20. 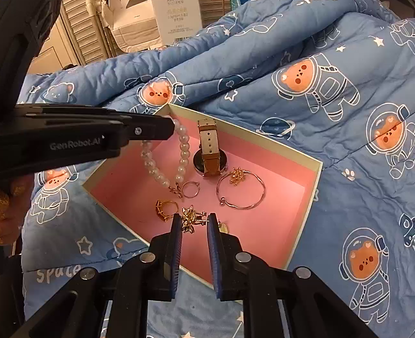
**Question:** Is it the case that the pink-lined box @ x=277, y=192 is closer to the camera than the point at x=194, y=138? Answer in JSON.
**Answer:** {"result": true}

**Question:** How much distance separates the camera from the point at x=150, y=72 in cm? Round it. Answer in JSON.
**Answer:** {"result_cm": 27}

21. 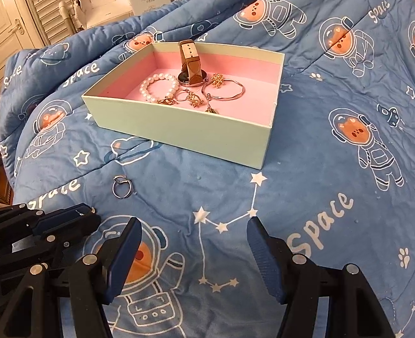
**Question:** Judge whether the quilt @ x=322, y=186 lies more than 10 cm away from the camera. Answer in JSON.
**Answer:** {"result": true}

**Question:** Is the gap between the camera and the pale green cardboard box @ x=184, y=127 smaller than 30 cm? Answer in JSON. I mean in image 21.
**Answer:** {"result": true}

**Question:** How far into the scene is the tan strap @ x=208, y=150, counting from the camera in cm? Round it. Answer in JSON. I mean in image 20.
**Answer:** {"result_cm": 19}

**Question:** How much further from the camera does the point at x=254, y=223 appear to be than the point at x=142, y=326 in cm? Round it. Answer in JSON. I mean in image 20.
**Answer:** {"result_cm": 15}

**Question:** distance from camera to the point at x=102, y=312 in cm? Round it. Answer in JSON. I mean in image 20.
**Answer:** {"result_cm": 5}

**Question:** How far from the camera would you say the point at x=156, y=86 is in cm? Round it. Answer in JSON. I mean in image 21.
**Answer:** {"result_cm": 26}

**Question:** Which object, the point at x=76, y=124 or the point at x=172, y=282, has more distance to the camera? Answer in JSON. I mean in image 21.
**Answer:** {"result": "point at x=76, y=124"}

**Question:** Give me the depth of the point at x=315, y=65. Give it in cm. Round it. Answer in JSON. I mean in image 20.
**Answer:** {"result_cm": 19}

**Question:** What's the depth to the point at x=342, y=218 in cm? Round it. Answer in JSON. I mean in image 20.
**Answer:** {"result_cm": 18}

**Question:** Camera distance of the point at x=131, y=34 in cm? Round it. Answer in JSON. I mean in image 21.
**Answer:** {"result_cm": 28}

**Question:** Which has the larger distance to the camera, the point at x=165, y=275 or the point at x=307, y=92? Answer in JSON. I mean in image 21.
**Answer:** {"result": "point at x=307, y=92"}

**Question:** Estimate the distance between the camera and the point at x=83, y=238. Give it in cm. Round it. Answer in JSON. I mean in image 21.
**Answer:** {"result_cm": 13}

